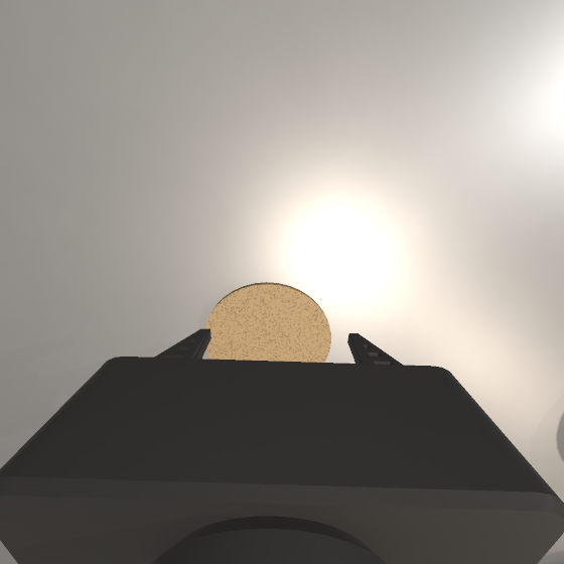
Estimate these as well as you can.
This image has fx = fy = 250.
**Question:** Tell me how far into the scene the coaster @ column 269, row 325 sits, measured from the camera. (in cm)
**Answer:** 19.2 centimetres

**Question:** Depth of pixel column 301, row 38 from the viewer (cm)?
**Answer:** 13.2 centimetres

**Question:** What's the distance from my viewpoint to pixel column 88, row 246 (cm)?
**Answer:** 17.3 centimetres

**Question:** Is the camera more than 10 centimetres away from pixel column 558, row 444?
**Answer:** yes

**Question:** Camera-to-pixel column 549, row 199 range (cm)?
**Answer:** 16.2 centimetres

**Question:** For pixel column 554, row 380 and pixel column 295, row 307, which is farther from the camera?
**Answer:** pixel column 554, row 380

